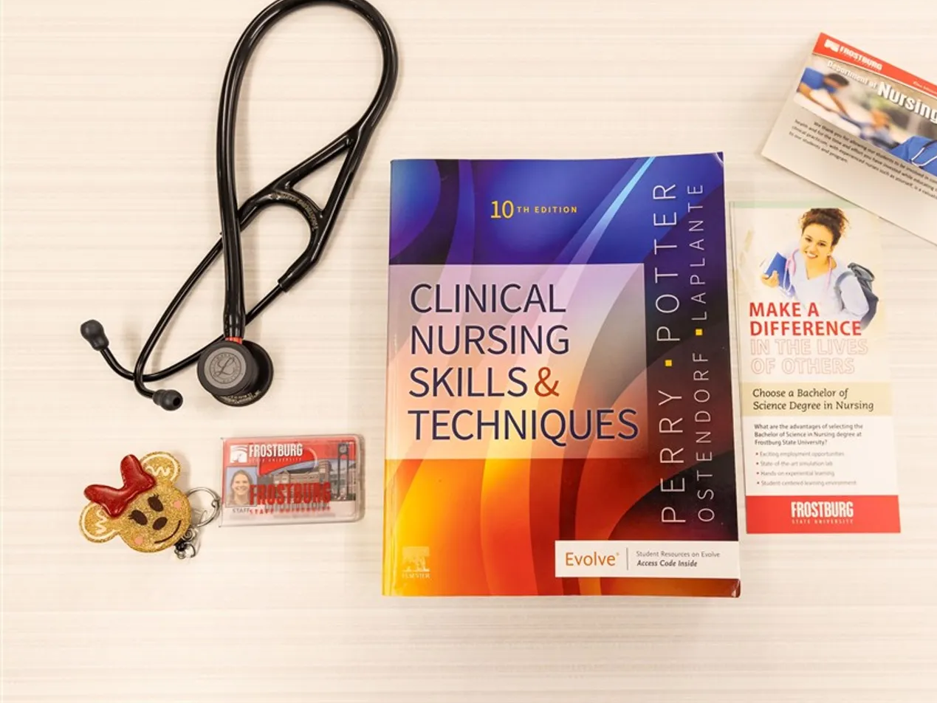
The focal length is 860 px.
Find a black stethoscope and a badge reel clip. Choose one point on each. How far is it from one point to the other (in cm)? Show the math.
Black stethoscope: pixel (230, 351), depth ~ 54.7 cm
Badge reel clip: pixel (148, 508), depth ~ 54.7 cm
Difference in the image plane ~ 11.3 cm
Depth difference = 54.7 - 54.7 = 0.0 cm
Straight-line distance = sqrt(difference in the image plane**2 + depth difference**2) = sqrt(11.3**2 + 0.0**2) = 11.3 cm
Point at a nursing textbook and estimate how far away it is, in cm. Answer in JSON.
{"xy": [560, 379], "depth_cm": 55.9}
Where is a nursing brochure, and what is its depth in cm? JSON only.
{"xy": [814, 372], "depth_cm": 57.5}
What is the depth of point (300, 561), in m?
0.56
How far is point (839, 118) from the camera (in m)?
0.58
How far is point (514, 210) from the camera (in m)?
0.58
